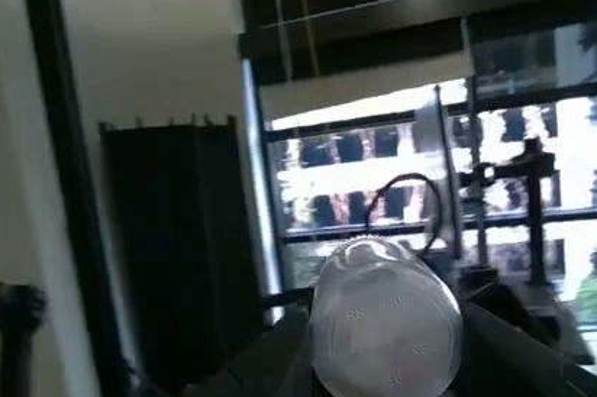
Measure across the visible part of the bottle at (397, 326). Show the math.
True size: about 3.1 cm
Edge pixels: (310, 322), (460, 329)
Size in pixels = sqrt((460 - 310)^2 + (329 - 322)^2) = 150 px
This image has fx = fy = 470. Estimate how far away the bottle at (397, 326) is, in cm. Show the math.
Distance = focal length * true size / size in pixels = 470 * 3.1 / 150 = 9.7 cm
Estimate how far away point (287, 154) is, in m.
3.598
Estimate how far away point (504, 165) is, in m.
1.129
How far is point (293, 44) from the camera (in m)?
3.424
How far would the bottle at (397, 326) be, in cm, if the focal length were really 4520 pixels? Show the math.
Distance = focal length * true size / size in pixels = 4520 * 3.1 / 150 = 93.4 cm
